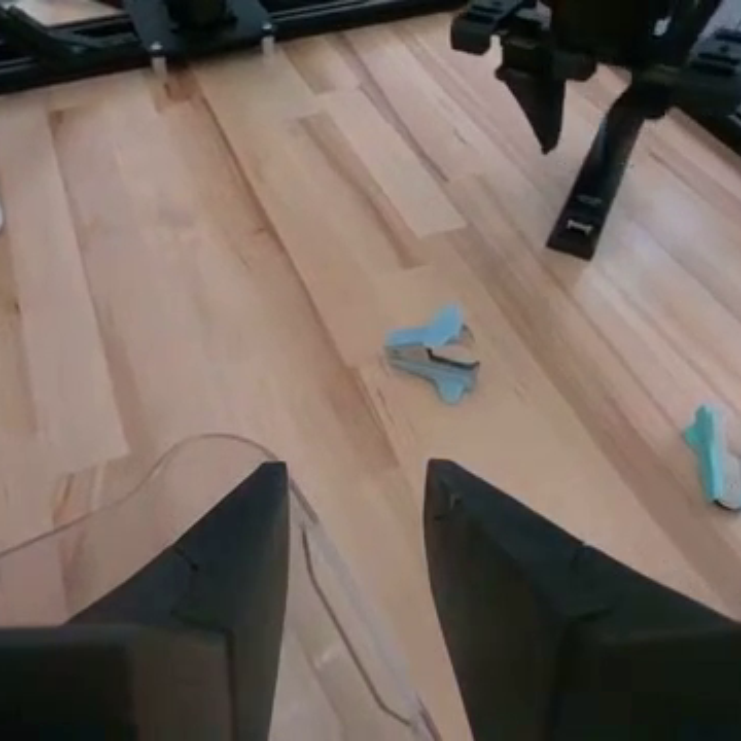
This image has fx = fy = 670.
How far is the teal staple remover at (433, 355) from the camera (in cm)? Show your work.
Physical span ≈ 5.1 cm
Edge pixels: (420, 325), (454, 402)
Span in pixels = sqrt((454 - 420)^2 + (402 - 325)^2) = 84 px
Depth = focal length * physical span / span in pixels = 670 * 5.1 / 84 = 40.7 cm
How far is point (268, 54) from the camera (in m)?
0.65
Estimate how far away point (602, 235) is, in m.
0.49
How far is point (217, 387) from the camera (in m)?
0.41
